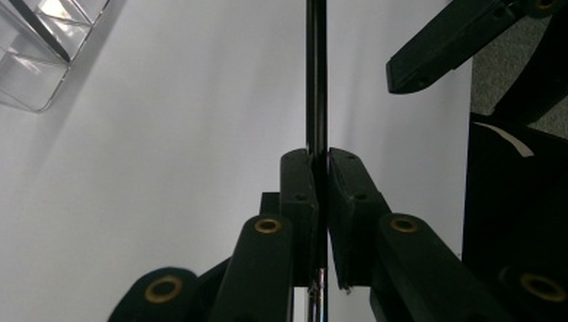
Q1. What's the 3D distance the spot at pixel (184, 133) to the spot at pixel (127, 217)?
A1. roughly 70 millimeters

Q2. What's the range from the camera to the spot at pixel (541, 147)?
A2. roughly 387 millimeters

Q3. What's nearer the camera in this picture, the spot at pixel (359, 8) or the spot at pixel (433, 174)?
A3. the spot at pixel (433, 174)

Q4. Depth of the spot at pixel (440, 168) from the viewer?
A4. roughly 222 millimeters

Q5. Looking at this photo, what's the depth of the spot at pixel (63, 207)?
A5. roughly 217 millimeters

